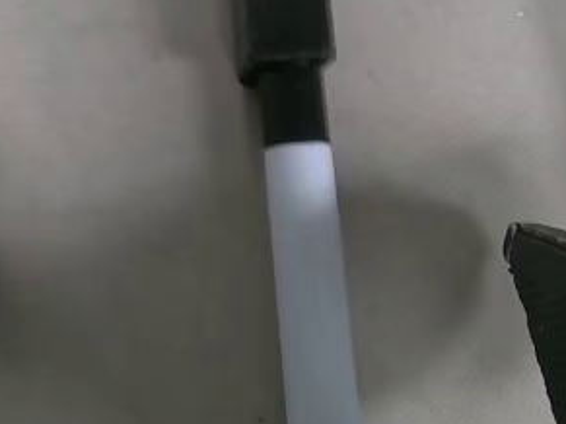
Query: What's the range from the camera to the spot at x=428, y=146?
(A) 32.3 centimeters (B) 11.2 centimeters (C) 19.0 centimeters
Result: B
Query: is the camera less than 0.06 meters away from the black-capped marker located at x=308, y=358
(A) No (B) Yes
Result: A
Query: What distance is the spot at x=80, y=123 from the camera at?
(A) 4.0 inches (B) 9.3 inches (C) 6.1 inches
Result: A
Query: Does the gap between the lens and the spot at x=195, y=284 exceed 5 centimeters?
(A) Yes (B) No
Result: A
